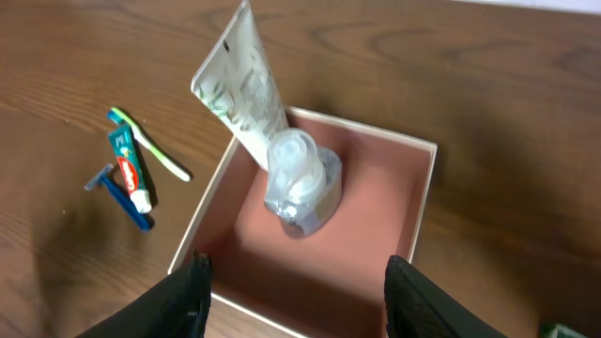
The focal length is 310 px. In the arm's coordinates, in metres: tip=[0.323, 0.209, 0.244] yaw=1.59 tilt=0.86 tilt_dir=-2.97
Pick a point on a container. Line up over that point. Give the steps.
Container: pixel (303, 283)
Where the gripper would land: (338, 296)
Offset right in the image: about -0.037 m
Offset up in the image: about 0.014 m
Image right, in the arm's axes = (cos(yaw), sin(yaw)) = (cos(1.59), sin(1.59)) = (-0.019, 1.000)
Image up, in the arm's axes = (-sin(yaw), cos(yaw)) = (-1.000, -0.019)
Move = offset right * image right + offset up * image up = -0.037 * (-0.019, 1.000) + 0.014 * (-1.000, -0.019) = (-0.013, -0.037) m
New position = tip + move = (0.323, 0.209) + (-0.013, -0.037) = (0.310, 0.172) m
Distance to move = sqrt((-0.013)^2 + (-0.037)^2) = 0.039 m
Lined up to begin with (within 0.02 m)? 0.039 >= 0.02, so no
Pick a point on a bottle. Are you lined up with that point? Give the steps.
Bottle: pixel (303, 193)
Where the gripper would land: (338, 296)
Offset right in the image: about -0.019 m
Offset up in the image: about 0.074 m
Image right, in the arm's axes = (cos(yaw), sin(yaw)) = (cos(1.59), sin(1.59)) = (-0.019, 1.000)
Image up, in the arm's axes = (-sin(yaw), cos(yaw)) = (-1.000, -0.019)
Move = offset right * image right + offset up * image up = -0.019 * (-0.019, 1.000) + 0.074 * (-1.000, -0.019) = (-0.074, -0.020) m
New position = tip + move = (0.323, 0.209) + (-0.074, -0.020) = (0.249, 0.189) m
Distance to move = sqrt((-0.074)^2 + (-0.020)^2) = 0.077 m
Lined up (within 0.02 m)? 0.077 >= 0.02, so no
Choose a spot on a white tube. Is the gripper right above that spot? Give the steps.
White tube: pixel (235, 88)
Where the gripper would land: (338, 296)
Offset right in the image: about -0.059 m
Offset up in the image: about 0.135 m
Image right, in the arm's axes = (cos(yaw), sin(yaw)) = (cos(1.59), sin(1.59)) = (-0.019, 1.000)
Image up, in the arm's axes = (-sin(yaw), cos(yaw)) = (-1.000, -0.019)
Move = offset right * image right + offset up * image up = -0.059 * (-0.019, 1.000) + 0.135 * (-1.000, -0.019) = (-0.134, -0.062) m
New position = tip + move = (0.323, 0.209) + (-0.134, -0.062) = (0.189, 0.147) m
Distance to move = sqrt((-0.134)^2 + (-0.062)^2) = 0.148 m
Lined up (within 0.02 m)? 0.148 >= 0.02, so no
